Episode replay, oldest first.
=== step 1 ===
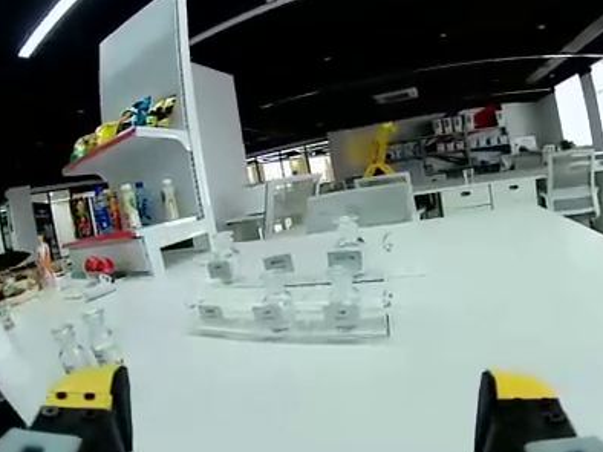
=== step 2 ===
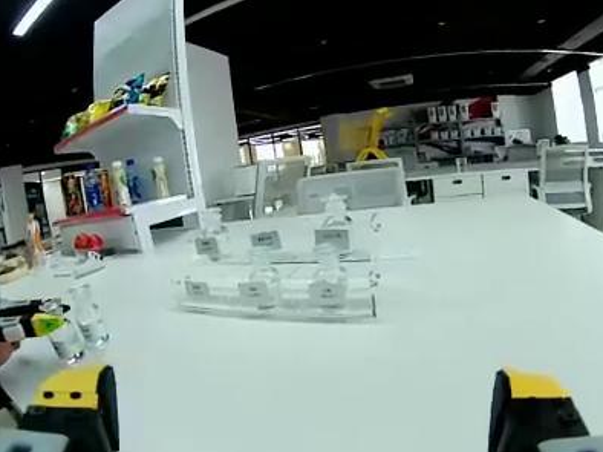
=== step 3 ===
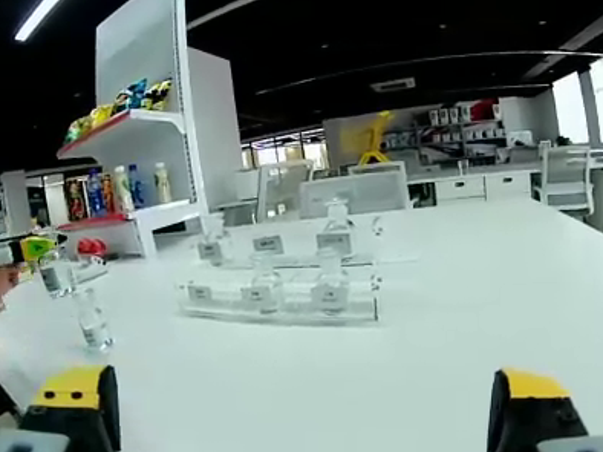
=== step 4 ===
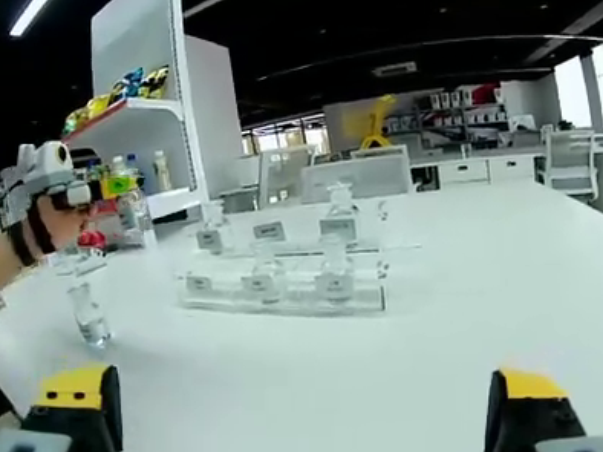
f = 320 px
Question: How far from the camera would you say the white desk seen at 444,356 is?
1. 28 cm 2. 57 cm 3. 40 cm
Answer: 1. 28 cm

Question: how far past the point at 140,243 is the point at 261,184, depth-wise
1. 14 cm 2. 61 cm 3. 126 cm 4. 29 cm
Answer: 2. 61 cm

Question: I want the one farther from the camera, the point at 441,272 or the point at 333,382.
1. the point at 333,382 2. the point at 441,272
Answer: 2. the point at 441,272

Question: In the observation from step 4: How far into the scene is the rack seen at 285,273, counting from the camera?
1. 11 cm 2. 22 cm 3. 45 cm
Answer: 3. 45 cm

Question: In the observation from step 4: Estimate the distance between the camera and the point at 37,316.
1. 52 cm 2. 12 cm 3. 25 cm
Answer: 1. 52 cm

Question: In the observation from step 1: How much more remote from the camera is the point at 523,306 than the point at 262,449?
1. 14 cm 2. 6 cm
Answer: 1. 14 cm

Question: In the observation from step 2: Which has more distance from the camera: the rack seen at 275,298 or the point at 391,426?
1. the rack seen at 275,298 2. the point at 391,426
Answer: 1. the rack seen at 275,298

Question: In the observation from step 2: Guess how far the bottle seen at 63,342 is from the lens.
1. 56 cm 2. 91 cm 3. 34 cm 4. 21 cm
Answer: 3. 34 cm

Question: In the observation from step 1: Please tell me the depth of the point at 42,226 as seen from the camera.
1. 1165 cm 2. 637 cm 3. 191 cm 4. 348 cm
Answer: 2. 637 cm

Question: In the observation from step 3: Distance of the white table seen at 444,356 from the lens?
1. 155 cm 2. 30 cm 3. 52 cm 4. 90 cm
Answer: 2. 30 cm

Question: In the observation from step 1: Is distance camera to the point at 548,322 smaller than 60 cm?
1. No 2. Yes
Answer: 2. Yes

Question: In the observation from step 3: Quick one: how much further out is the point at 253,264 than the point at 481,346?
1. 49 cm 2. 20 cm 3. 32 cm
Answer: 2. 20 cm

